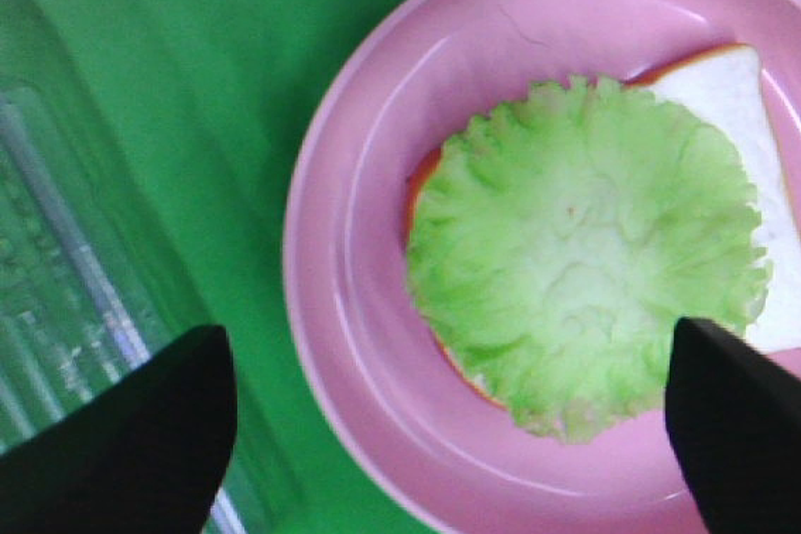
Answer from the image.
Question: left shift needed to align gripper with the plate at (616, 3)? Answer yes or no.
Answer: no

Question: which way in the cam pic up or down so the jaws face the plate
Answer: up

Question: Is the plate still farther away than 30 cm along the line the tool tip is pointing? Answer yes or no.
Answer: no

